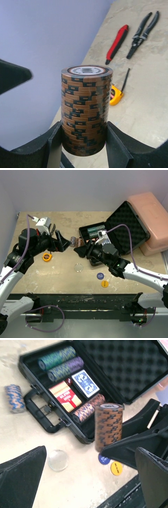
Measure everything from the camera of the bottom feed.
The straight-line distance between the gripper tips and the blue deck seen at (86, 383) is forty-three centimetres.
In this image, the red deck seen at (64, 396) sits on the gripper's left.
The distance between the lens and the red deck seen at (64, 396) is forty-eight centimetres.
